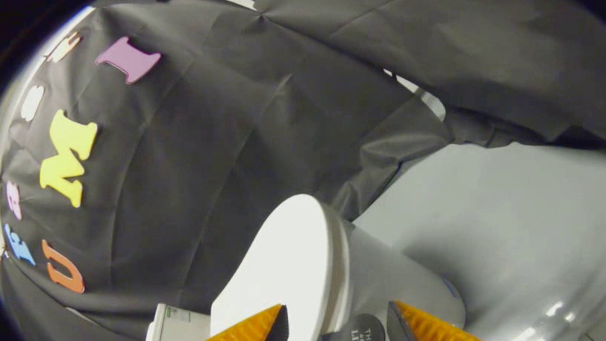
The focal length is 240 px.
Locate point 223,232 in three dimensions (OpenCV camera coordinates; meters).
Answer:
(-0.347, 0.287, 0.957)

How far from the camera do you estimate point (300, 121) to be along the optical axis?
919mm

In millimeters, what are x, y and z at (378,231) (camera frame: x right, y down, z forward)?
(272, 252, 819)

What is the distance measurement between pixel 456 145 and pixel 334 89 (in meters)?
0.48

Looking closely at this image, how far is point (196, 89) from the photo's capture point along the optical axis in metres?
0.80

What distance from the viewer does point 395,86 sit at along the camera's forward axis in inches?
29.90

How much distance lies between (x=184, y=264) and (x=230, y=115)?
76.0 centimetres

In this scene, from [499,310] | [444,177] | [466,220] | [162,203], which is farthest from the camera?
[162,203]

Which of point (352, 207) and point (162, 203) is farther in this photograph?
point (352, 207)

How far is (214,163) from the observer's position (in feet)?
2.93

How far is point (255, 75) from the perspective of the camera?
32.72 inches

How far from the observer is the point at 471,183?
54.1cm

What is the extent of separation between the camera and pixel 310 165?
99.4cm

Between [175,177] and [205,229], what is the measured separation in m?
0.28

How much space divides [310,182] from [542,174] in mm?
851

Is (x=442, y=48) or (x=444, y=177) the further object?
(x=444, y=177)

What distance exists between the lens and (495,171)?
0.48m

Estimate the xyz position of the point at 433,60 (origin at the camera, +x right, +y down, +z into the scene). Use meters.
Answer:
(0.286, -0.317, 0.449)

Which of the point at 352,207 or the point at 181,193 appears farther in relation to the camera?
the point at 352,207

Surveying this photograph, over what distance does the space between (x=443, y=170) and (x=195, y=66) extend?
0.99m

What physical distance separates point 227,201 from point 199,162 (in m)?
0.21

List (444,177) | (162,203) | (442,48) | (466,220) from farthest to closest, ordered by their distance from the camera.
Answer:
(162,203), (444,177), (466,220), (442,48)

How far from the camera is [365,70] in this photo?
2.430 ft
